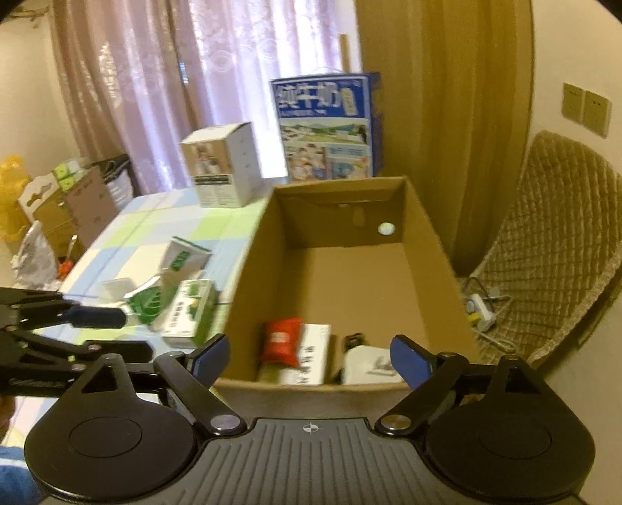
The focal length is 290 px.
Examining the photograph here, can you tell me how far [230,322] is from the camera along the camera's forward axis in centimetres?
26.4

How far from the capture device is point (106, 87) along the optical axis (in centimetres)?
120.1

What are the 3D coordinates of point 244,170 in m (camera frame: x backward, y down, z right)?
(-0.660, -0.237, -0.154)

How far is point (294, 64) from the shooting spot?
1194 millimetres

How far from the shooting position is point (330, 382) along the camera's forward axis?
13.01 inches

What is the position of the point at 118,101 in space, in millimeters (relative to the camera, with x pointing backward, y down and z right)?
(-1274, -1019, -1159)

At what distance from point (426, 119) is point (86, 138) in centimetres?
206.7

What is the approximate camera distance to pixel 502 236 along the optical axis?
2.398ft

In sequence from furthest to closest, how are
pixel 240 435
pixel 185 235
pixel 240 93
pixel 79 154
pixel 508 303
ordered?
pixel 79 154, pixel 240 93, pixel 508 303, pixel 185 235, pixel 240 435

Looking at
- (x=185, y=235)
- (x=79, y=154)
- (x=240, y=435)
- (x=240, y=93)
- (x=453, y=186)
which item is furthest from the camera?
(x=79, y=154)

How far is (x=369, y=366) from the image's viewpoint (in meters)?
0.29

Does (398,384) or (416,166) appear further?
(416,166)

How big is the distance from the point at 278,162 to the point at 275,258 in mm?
1286

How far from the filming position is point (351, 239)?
501 mm

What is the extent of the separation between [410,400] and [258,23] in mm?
1627

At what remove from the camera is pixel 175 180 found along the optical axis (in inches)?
63.83

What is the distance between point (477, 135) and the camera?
2.122 feet

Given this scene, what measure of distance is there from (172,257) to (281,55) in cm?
125.2

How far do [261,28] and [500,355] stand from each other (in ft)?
5.50

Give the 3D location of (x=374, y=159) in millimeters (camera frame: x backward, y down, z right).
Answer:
(-575, -231, 138)

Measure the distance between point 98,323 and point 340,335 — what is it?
29.1cm

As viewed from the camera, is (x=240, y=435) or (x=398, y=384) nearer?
(x=240, y=435)

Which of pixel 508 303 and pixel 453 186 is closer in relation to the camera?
pixel 508 303
